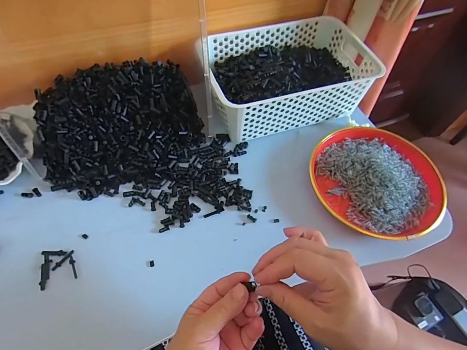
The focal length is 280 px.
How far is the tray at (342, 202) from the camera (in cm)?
48.1
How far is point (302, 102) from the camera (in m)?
0.504
